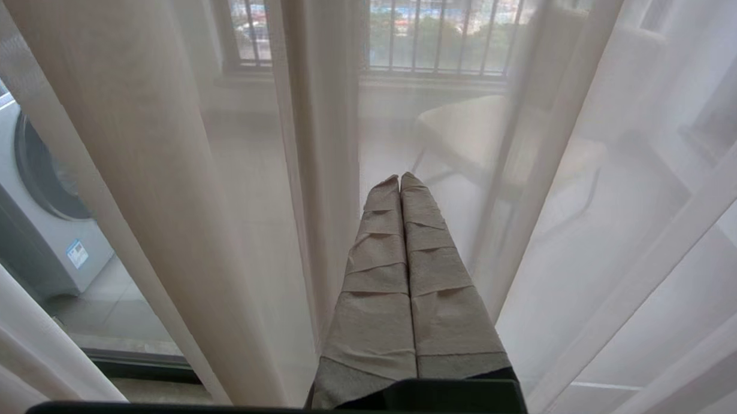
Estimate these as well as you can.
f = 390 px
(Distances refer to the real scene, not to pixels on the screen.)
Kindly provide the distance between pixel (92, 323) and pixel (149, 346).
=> About 0.287 meters.
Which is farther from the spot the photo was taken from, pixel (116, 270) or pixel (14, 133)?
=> It would be pixel (116, 270).
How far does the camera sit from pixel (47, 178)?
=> Maybe 1.151 meters.
